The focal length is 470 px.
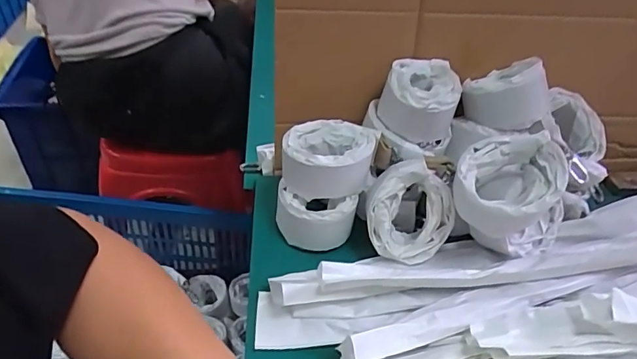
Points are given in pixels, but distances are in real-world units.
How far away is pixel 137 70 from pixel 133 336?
2.253ft

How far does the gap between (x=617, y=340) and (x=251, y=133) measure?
1.938 feet

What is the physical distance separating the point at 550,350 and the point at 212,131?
0.778 m

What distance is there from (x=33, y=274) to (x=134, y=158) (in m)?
0.803

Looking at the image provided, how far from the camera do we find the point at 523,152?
45.0 centimetres

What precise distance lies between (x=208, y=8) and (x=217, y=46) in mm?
88

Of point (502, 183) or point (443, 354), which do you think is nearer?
point (443, 354)

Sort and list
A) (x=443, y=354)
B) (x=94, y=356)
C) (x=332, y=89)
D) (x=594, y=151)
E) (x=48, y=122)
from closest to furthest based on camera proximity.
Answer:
1. (x=94, y=356)
2. (x=443, y=354)
3. (x=594, y=151)
4. (x=332, y=89)
5. (x=48, y=122)

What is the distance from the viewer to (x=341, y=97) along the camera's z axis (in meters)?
0.684

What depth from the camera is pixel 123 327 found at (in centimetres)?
29.8

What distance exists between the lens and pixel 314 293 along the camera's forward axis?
16.70 inches

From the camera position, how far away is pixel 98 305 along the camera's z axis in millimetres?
298

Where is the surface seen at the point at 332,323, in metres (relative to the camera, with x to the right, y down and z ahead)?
(0.013, 0.134, 0.435)

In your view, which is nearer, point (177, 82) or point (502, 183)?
point (502, 183)

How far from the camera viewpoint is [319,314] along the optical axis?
1.436 ft

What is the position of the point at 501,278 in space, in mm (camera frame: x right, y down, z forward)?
(173, 93, 440)

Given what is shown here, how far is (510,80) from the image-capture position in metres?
0.485

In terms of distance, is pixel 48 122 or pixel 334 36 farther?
pixel 48 122

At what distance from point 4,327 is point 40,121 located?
142.5 centimetres

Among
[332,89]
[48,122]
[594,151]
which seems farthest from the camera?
[48,122]

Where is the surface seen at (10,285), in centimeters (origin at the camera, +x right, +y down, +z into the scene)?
(-16.1, 5.5, 24.4)

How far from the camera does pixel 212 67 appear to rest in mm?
906

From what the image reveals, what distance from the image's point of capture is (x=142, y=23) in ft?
2.807
